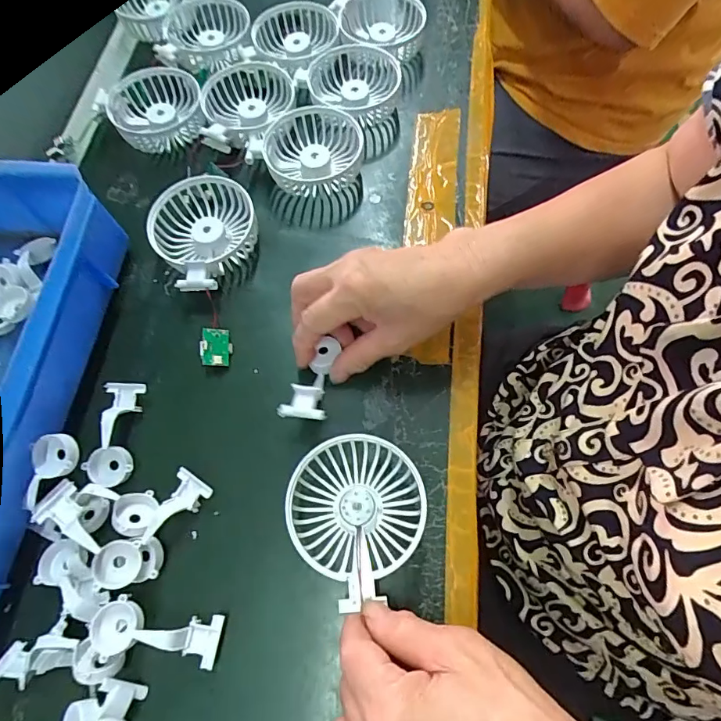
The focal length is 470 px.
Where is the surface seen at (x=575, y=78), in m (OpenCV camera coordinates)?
(0.275, -0.361, 0.596)

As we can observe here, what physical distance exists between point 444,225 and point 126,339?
0.281 meters

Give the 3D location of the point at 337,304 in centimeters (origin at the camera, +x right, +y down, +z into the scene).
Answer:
(-1.5, -3.7, 30.6)

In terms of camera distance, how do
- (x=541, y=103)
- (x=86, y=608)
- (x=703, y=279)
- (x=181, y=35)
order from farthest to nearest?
(x=541, y=103) → (x=181, y=35) → (x=86, y=608) → (x=703, y=279)

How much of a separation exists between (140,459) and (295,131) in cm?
31.5

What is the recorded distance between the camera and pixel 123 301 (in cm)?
38.6

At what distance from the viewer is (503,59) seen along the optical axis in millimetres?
620

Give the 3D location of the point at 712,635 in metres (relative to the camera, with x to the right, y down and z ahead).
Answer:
(0.143, 0.112, 0.189)

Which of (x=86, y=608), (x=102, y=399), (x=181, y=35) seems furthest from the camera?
(x=181, y=35)

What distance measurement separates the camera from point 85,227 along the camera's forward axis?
333mm

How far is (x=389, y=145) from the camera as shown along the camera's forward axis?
0.460 metres

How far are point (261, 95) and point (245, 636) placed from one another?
0.465 metres

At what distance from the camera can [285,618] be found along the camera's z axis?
0.308 m

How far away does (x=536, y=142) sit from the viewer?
63.5 centimetres

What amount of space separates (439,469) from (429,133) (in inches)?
12.44

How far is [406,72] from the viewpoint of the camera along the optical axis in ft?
1.564

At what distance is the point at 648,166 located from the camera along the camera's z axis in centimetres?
33.7

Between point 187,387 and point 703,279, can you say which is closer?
point 703,279

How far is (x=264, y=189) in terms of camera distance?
43.2 centimetres

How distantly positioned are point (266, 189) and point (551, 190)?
46.5 cm

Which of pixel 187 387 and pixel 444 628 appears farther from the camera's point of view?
pixel 187 387

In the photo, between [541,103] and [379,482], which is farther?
[541,103]

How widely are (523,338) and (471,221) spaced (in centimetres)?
17.6
